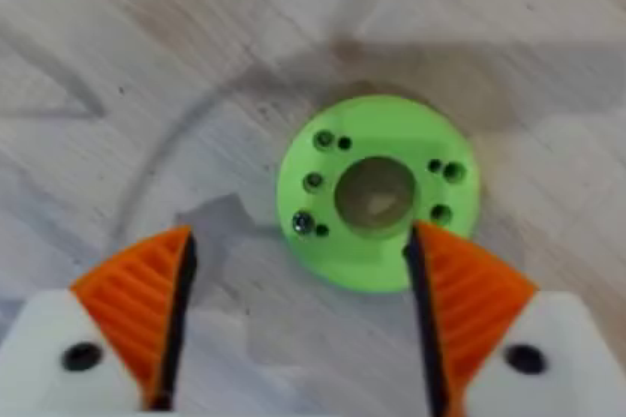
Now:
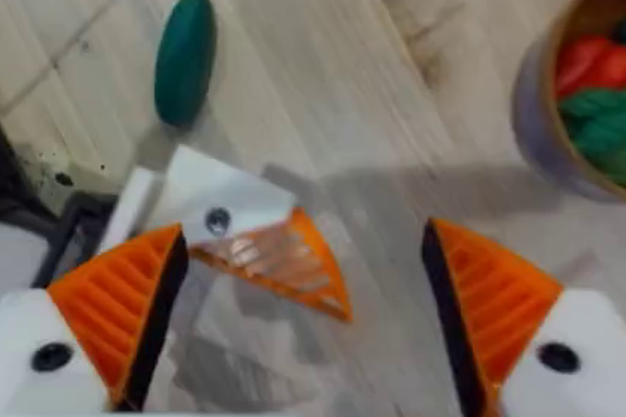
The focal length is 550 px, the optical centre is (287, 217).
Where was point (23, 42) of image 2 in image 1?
out of view
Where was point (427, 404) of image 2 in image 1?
[256, 260]
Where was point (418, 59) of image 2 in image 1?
out of view
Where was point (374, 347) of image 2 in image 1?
[155, 215]
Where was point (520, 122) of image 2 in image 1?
out of view
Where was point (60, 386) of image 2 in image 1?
on the gripper
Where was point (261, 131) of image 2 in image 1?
out of view
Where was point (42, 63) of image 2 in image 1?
out of view
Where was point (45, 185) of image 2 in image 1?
out of view
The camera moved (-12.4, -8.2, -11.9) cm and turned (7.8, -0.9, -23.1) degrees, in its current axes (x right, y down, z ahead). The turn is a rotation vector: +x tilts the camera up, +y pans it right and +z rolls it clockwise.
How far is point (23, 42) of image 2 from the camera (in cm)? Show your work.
Match in image 1: out of view, so can't triangulate
Estimated depth ≈ 40.8 cm
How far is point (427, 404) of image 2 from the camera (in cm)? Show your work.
Match in image 1: (256, 260)
Lens distortion: small
Corrected for the turn = (256, 260) rotated by (-7.8, 0.9, 23.1) degrees = (234, 320)
Shift in x = 234 − 427 = -193 px
Pixels from centre = 234 − 287 = -53 px
Depth = (focal length × move right − pixels from centre × move ahead) / shift = (550 × (-12.4) − (-53) × (-11.9)) / (-193) = (-6820 − 630.7) / (-193) = -7450.7 / (-193) = 38.6 cm
